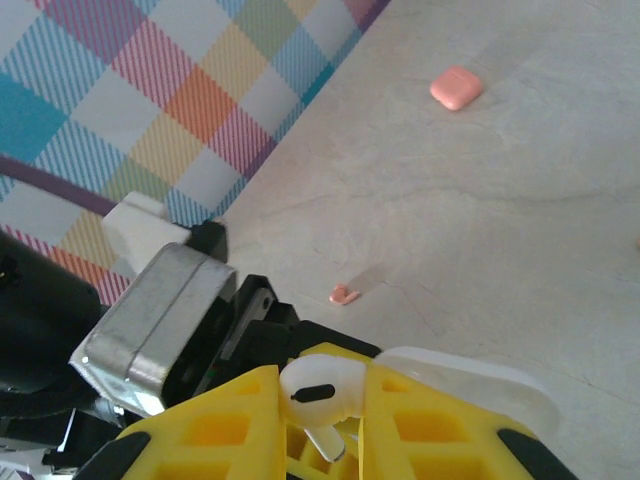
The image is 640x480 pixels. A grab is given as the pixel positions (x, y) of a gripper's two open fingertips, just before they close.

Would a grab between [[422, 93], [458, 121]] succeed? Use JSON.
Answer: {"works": false, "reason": "slips"}

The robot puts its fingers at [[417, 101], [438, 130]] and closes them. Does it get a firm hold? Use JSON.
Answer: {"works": false, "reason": "misses"}

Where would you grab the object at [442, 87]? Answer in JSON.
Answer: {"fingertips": [[434, 111], [481, 73]]}

